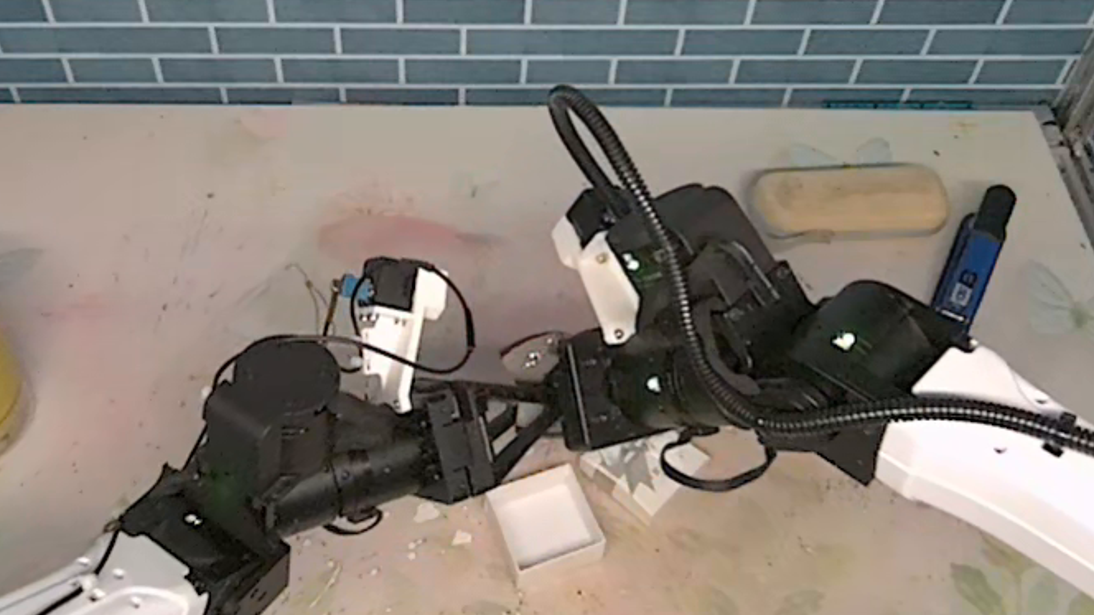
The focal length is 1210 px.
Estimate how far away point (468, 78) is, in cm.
124.8
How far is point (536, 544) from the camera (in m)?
0.93
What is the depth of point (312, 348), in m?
0.66
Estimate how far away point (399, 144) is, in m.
1.22
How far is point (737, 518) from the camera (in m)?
0.96
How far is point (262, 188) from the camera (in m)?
1.18
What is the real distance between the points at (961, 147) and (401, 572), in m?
0.72
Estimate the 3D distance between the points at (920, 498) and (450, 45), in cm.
77.1
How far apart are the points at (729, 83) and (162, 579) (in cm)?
85.1
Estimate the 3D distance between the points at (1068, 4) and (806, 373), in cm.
81.9
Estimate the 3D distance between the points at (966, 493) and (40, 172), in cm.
94.2
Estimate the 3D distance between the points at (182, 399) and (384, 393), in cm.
34.9
